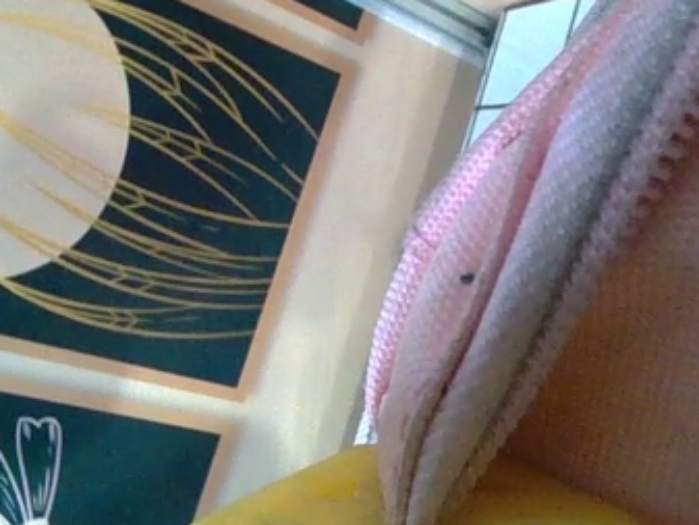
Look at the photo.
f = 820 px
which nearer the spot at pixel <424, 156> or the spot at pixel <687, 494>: The spot at pixel <687, 494>.
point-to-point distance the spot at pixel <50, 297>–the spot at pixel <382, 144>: 33.2cm.
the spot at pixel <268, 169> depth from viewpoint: 75.0cm.
